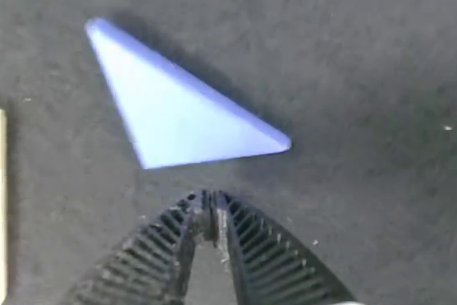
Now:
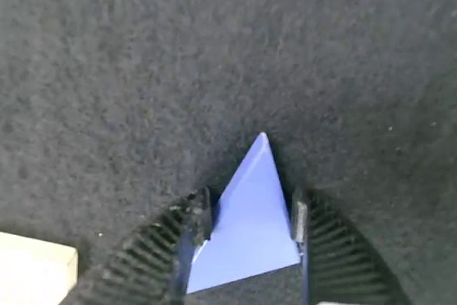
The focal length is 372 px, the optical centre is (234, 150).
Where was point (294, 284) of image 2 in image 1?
[216, 177]
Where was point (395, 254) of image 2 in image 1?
[318, 157]
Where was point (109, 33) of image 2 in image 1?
out of view
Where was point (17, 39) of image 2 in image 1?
out of view
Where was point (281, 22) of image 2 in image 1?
out of view
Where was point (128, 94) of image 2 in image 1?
out of view
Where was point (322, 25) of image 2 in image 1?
out of view
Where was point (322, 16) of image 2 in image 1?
out of view
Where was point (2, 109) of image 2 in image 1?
out of view
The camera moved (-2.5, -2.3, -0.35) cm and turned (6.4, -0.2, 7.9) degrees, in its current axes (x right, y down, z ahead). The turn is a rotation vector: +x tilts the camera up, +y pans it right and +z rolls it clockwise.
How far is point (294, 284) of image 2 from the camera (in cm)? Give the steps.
Same point in image 1: (216, 177)
Lens distortion: small
Without the rotation = (216, 177) rotated by (-6.4, 0.2, -7.9) degrees = (224, 221)
Disparity in x = 224 - 294 = -70 px
Pixels from centre = 224 - 234 = -10 px
Depth = (focal length × move right - pixels from centre × move ahead) / disparity = (372 × (-2.5) - (-10) × (-0.35)) / (-70) = (-930 - 3.5) / (-70) = -933.5 / (-70) = 13.3 cm
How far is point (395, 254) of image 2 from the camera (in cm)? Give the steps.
Same point in image 1: (318, 157)
Lens distortion: small
Without the rotation = (318, 157) rotated by (-6.4, 0.2, -7.9) degrees = (323, 187)
Disparity in x = 323 - 395 = -72 px
Pixels from centre = 323 - 234 = 89 px
Depth = (focal length × move right - pixels from centre × move ahead) / disparity = (372 × (-2.5) - 89 × (-0.35)) / (-72) = (-930 - (-31.15)) / (-72) = -898.85 / (-72) = 12.5 cm
